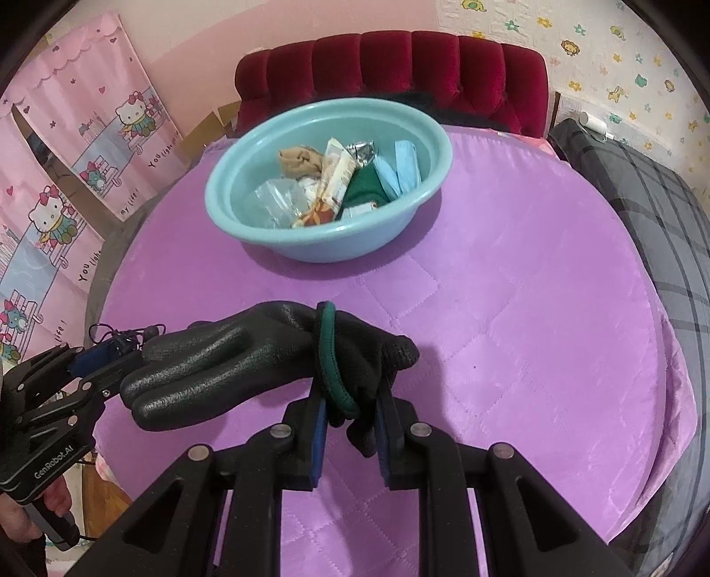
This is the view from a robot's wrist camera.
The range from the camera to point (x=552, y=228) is 26 cm.
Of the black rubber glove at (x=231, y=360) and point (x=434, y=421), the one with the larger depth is point (x=434, y=421).
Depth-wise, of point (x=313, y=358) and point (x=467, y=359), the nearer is point (x=313, y=358).
